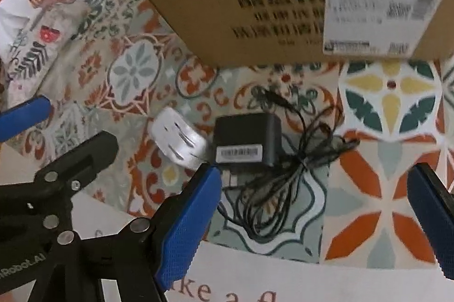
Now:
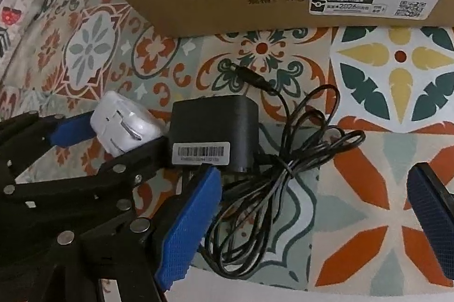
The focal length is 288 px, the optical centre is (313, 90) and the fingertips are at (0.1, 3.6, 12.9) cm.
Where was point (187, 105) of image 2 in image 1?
[229, 119]
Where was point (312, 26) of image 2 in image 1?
[324, 62]
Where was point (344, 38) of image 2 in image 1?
[348, 71]
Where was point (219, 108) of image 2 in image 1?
[255, 122]
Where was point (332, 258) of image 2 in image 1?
[338, 236]
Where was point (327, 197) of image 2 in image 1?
[335, 189]
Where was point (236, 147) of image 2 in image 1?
[266, 149]
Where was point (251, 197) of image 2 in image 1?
[278, 185]
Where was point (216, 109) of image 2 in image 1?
[253, 123]
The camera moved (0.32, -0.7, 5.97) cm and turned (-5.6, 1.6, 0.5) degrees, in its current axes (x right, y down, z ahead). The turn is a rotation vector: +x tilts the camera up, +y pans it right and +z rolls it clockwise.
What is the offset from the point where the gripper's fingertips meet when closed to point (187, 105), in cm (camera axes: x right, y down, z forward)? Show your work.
Match in image 1: (229, 119)
Lens distortion: too large to triangulate
Depth by eye ≈ 15.2 cm
Right of the camera ≈ -7.2 cm
Down from the camera ≈ 0.8 cm
Offset = (right, down, depth) - fingertips = (-7.2, 0.8, 15.2) - (0.1, 3.6, 12.9) = (-7.3, -2.8, 2.3) cm
Is that point where the fingertips would close? no
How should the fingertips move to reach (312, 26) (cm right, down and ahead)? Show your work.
Match in image 1: (324, 62)
Lens distortion: small
Corrected for the turn = (324, 62) rotated by (5.6, -1.6, -0.5) degrees = (316, 33)
Parallax in y = 33 - 26 = 7 px, too small to triangulate
Depth by eye ≈ 18.6 cm
Right of the camera ≈ -0.1 cm
Down from the camera ≈ -4.3 cm
Offset = (right, down, depth) - fingertips = (-0.1, -4.3, 18.6) - (0.1, 3.6, 12.9) = (-0.2, -7.9, 5.7) cm
Is that point where the fingertips would close? no
